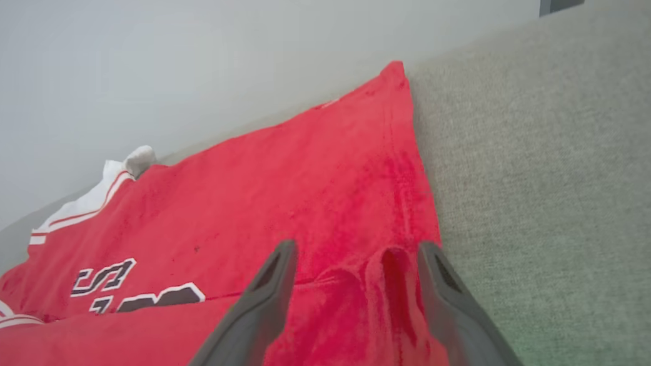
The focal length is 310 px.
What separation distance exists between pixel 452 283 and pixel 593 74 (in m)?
0.167

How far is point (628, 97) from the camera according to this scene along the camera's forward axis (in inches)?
5.62

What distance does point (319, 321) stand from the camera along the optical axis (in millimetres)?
136

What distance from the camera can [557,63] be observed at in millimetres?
178

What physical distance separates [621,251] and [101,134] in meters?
0.717

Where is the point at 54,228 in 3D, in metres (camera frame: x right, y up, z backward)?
(-0.280, -0.047, -0.332)

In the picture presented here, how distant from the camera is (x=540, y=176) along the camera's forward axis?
14.1 centimetres

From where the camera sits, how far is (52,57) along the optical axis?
1.503 feet

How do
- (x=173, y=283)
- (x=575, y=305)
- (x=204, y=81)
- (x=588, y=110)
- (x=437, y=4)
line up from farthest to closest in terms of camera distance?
(x=204, y=81) → (x=437, y=4) → (x=173, y=283) → (x=588, y=110) → (x=575, y=305)

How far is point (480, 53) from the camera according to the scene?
21.5 cm

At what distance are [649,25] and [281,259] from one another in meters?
0.248

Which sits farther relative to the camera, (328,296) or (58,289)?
(58,289)

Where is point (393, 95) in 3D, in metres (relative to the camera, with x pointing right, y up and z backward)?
(0.046, 0.058, -0.204)

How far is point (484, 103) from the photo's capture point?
18.5cm

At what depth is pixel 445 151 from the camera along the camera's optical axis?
0.176 meters

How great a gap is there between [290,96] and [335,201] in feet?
1.203

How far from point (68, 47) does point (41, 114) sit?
181 millimetres

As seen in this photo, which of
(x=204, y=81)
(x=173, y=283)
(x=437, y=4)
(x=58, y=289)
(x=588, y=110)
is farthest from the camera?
(x=204, y=81)

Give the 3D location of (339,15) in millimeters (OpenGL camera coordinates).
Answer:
(19, 211, -395)

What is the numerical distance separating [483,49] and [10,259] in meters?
0.574

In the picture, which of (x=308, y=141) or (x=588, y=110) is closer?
(x=588, y=110)

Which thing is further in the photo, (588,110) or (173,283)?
(173,283)

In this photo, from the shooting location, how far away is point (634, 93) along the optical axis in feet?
0.467
